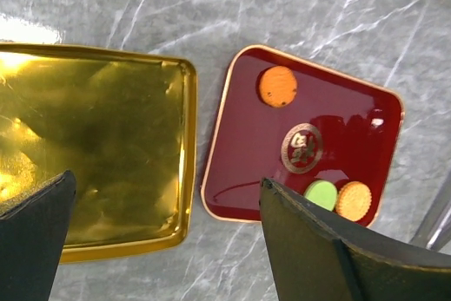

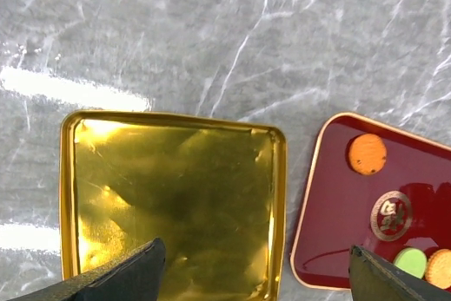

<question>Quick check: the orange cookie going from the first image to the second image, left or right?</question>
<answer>right</answer>
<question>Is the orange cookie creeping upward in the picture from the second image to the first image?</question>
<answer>yes</answer>
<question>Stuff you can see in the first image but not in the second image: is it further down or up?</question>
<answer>down</answer>
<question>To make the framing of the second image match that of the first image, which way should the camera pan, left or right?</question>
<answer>right</answer>
